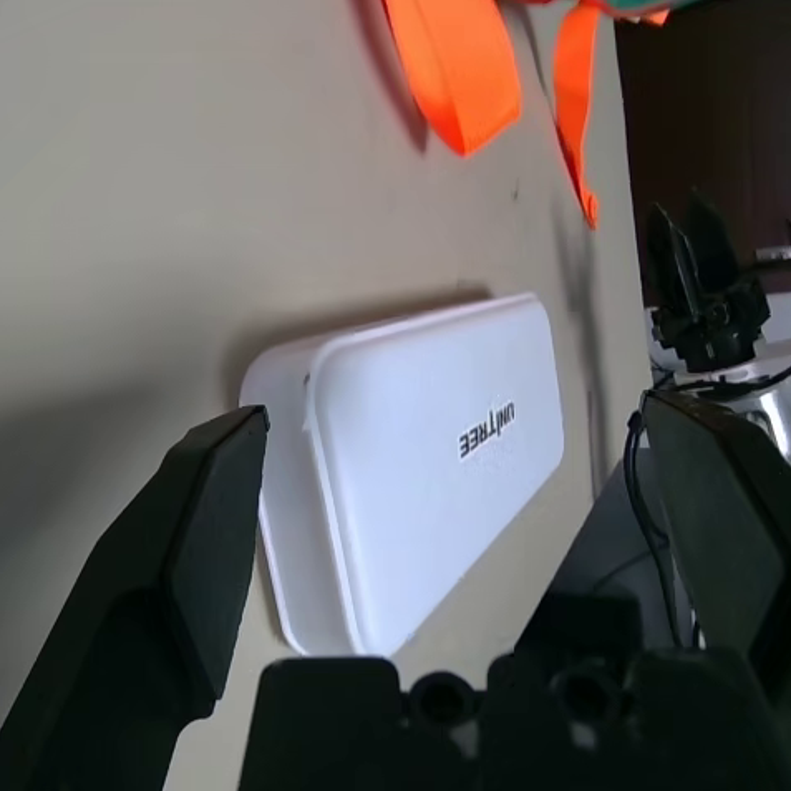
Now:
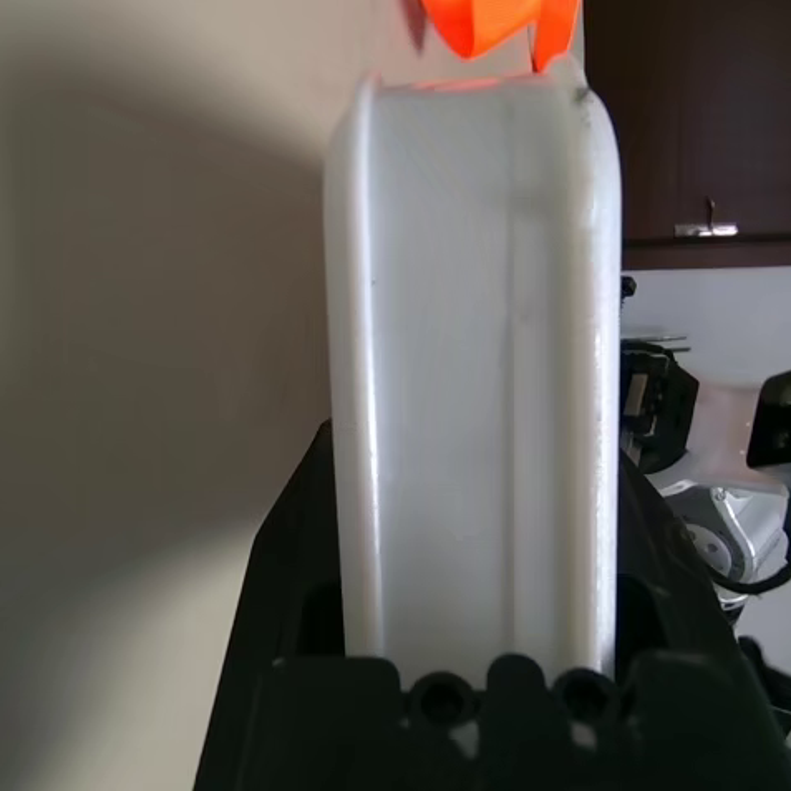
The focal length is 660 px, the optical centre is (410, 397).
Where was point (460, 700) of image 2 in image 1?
on the gripper
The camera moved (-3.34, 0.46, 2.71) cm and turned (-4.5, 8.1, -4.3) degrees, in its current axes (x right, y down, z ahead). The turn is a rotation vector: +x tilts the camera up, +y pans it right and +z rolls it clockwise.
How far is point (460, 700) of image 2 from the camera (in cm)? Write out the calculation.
Match in image 1: it moves with the camera, so can't triangulate
Estimated depth ~ 6.3 cm
